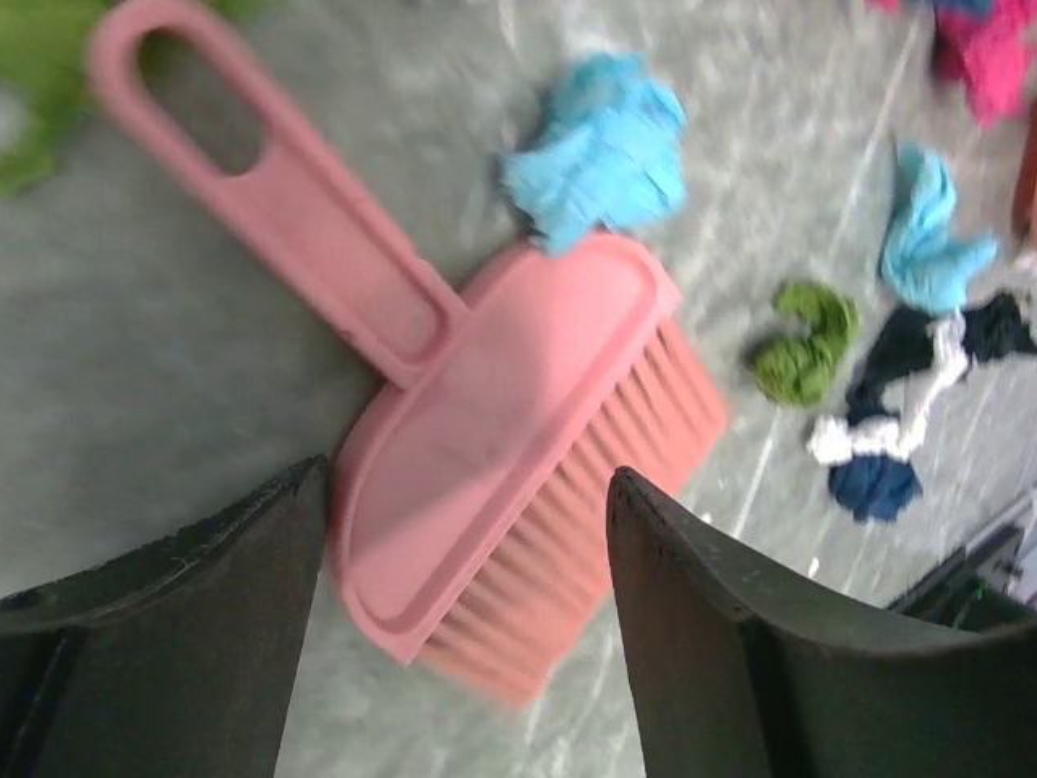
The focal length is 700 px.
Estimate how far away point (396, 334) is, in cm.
14.3
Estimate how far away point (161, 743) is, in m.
0.077
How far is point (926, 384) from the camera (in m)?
0.273
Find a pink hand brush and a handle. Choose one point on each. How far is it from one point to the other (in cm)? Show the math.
Pink hand brush: pixel (550, 388), depth ≈ 17.4 cm
Handle: pixel (297, 209), depth ≈ 12.3 cm
Offset across the image ≈ 5.7 cm
Depth offset = 17.4 − 12.3 = 5.1 cm
Straight-line distance = √(offset across the image² + depth offset²) = √(5.7² + 5.1²) = 7.6 cm
